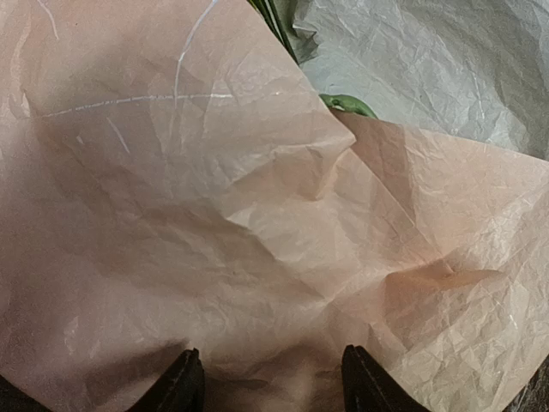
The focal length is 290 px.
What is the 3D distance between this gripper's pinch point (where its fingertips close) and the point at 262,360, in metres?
0.004

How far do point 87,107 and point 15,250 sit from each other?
0.199ft

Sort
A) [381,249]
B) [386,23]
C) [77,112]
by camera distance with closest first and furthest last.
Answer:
[77,112] → [381,249] → [386,23]

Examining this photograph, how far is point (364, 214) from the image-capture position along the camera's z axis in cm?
11.4

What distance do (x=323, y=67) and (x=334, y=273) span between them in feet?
0.342

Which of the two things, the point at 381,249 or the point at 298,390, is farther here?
the point at 381,249

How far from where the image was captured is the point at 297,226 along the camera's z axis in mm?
106

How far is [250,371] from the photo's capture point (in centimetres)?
9.2

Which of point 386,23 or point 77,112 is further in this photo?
point 386,23

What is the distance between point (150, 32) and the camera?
90 millimetres

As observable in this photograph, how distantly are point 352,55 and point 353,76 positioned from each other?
0.018m

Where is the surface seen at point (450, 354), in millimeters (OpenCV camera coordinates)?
(75, 60, 93)

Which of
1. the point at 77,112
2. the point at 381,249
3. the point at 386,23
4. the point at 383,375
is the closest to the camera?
the point at 383,375

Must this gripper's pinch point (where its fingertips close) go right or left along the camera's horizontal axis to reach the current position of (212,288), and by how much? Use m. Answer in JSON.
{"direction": "left", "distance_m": 0.022}

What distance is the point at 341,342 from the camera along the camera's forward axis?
0.098 metres

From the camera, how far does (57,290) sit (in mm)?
86

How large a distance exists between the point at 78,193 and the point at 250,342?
8.3 cm

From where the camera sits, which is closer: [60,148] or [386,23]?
[60,148]

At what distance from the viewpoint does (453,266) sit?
0.107 m

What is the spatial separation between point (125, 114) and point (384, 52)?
0.154 meters

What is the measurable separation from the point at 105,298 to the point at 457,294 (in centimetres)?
13.7

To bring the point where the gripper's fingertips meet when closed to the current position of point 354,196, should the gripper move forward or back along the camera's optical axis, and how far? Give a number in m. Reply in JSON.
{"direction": "forward", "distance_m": 0.021}

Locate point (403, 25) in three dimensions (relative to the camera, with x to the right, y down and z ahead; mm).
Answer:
(99, -132, 170)

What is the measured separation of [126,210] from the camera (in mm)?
97

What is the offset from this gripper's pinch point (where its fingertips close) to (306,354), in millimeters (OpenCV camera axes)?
(12, -1, 4)

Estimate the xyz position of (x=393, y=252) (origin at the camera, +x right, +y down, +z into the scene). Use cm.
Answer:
(5.3, 1.9, 11.5)

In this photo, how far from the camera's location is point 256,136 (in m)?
0.100
